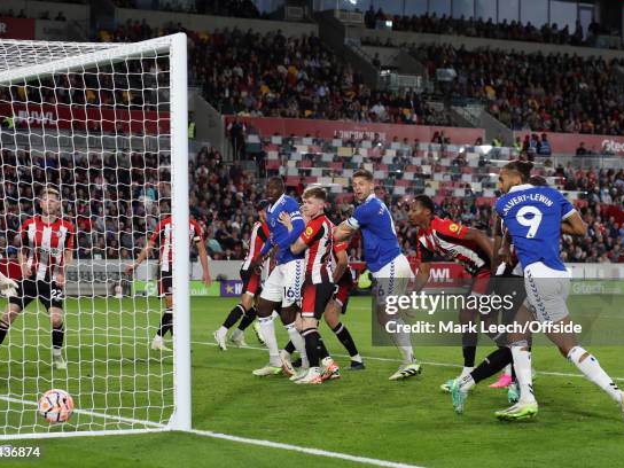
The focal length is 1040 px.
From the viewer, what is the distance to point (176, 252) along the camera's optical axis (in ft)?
26.8

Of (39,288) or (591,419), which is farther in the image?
(39,288)

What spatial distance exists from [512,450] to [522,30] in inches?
1802

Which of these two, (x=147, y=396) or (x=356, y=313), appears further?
(x=356, y=313)

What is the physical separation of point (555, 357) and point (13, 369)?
7.17 metres

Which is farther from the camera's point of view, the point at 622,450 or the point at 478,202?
the point at 478,202

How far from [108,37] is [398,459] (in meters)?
32.5

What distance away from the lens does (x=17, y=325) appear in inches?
739

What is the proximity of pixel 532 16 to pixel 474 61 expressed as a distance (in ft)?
28.1

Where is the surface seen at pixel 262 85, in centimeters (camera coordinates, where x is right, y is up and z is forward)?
(-188, 560, 3909)

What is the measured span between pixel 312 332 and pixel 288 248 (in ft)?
3.76

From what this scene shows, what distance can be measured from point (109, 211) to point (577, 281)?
15.4 m

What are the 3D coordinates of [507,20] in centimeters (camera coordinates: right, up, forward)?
(992, 1085, 5266)

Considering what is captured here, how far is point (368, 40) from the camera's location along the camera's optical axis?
152 feet

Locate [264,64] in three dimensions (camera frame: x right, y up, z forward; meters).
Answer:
(-1.85, 6.58, 40.34)

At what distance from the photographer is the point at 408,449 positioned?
7370 millimetres

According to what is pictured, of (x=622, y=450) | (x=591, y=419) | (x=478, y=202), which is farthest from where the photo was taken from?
(x=478, y=202)

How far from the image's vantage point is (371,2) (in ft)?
159

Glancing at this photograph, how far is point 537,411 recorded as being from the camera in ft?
28.8

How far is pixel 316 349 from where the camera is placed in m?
10.9

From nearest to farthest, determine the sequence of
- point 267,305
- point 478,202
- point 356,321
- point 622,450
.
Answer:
point 622,450, point 267,305, point 356,321, point 478,202

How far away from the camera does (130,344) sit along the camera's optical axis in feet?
49.4

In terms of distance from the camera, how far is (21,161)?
25.7 m
